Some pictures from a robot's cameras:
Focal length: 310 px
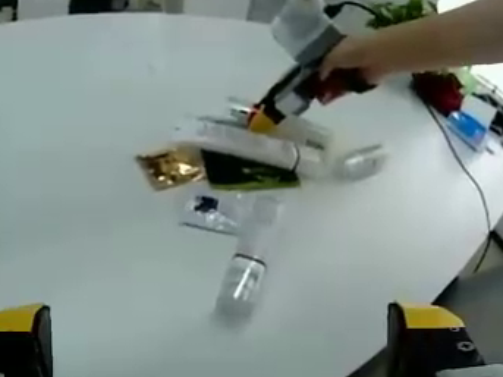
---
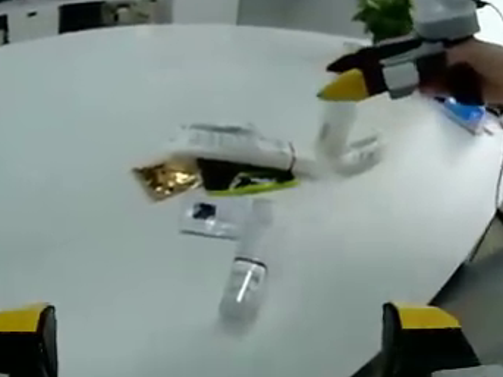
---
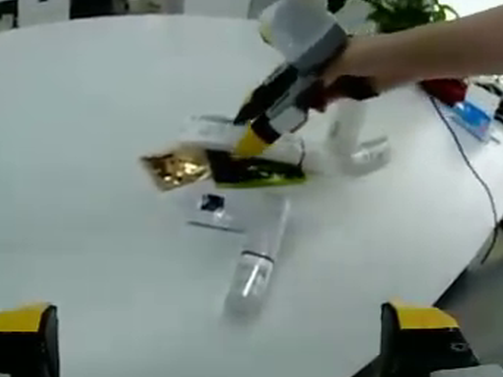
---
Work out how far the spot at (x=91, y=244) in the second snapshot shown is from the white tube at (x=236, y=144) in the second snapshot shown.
Around 8.1 in.

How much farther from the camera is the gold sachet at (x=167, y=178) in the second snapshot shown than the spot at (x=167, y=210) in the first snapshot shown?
2.0 in.

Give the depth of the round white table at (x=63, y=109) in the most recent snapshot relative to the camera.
Around 15.5 in.

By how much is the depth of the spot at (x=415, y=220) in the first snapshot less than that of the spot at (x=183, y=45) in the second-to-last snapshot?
17.0 in.

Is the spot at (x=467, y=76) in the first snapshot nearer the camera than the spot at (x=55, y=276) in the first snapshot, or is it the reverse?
The spot at (x=55, y=276) in the first snapshot.

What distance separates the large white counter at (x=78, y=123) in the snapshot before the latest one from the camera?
Around 16.0 in.

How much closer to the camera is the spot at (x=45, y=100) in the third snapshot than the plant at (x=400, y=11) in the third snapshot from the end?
18.5 in.

